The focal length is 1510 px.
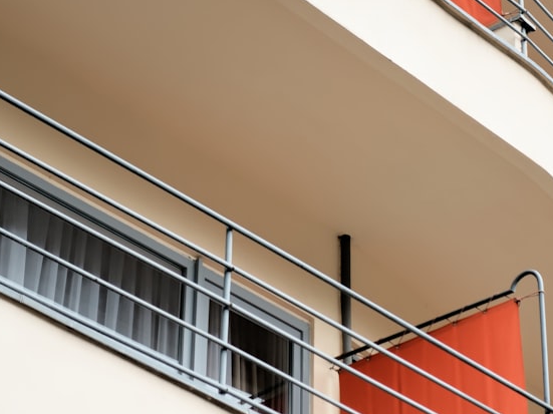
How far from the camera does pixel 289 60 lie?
908cm

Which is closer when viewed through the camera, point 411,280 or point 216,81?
point 216,81

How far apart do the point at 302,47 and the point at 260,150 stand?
108cm

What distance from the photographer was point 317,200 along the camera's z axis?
10.3 meters

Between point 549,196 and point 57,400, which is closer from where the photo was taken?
point 57,400

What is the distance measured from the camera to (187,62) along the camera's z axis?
9146mm

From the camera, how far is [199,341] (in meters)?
9.16

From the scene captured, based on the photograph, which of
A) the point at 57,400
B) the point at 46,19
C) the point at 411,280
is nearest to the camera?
the point at 57,400

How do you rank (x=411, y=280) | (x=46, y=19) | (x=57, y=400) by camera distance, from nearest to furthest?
(x=57, y=400) < (x=46, y=19) < (x=411, y=280)

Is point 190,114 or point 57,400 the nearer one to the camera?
point 57,400

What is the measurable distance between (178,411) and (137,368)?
28cm

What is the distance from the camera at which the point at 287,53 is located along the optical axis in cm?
903

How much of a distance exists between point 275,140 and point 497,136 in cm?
143

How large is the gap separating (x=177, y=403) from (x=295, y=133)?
3.34m

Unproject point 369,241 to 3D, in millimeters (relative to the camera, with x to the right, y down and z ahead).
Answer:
(662, 242, 10714)

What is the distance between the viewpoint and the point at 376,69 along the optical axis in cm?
914

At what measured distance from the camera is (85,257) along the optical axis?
352 inches

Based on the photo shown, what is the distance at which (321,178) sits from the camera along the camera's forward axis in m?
10.1

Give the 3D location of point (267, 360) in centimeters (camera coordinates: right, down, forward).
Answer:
(-6, 99, 979)

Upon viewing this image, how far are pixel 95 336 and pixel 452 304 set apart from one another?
524 cm

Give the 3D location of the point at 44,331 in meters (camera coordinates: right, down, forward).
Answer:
(-0.96, 0.51, 6.30)

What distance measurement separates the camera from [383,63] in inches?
358

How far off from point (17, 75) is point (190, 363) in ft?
6.54
